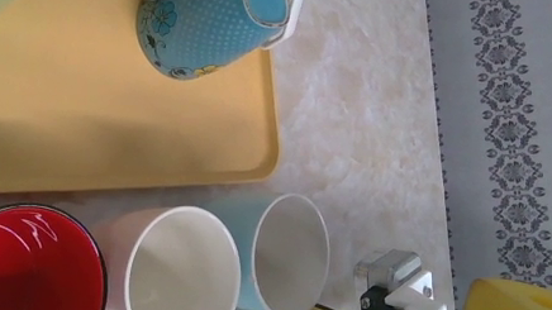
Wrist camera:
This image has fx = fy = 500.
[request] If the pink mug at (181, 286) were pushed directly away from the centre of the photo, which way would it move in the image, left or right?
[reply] left
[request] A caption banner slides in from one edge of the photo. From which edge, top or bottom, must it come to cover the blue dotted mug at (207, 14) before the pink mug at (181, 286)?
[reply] top
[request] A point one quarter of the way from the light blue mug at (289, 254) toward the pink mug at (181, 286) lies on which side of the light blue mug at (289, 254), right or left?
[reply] left
